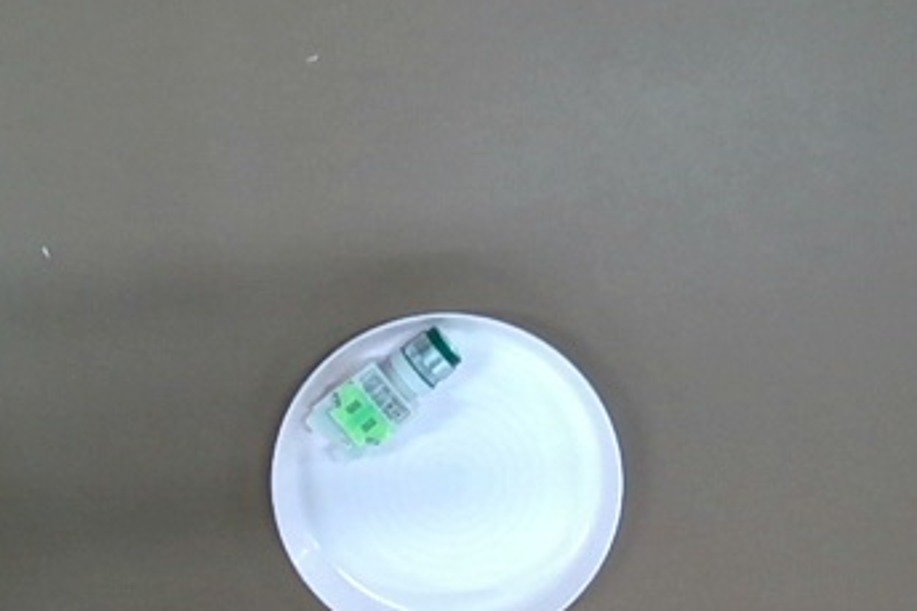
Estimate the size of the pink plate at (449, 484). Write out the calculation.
Physical size ≈ 18.6 cm
Edge pixels: (324, 360), (569, 606)
Size in pixels = sqrt((569 - 324)^2 + (606 - 360)^2) = 347 px
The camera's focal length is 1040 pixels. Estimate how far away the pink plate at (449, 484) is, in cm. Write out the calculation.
Distance from the camera = focal length * physical size / size in pixels = 1040 * 18.6 / 347 = 55.7 cm
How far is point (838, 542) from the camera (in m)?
0.584
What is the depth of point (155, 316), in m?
0.534
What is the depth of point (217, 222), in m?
0.525
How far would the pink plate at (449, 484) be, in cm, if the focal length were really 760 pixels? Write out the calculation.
Distance from the camera = focal length * physical size / size in pixels = 760 * 18.6 / 347 = 40.7 cm
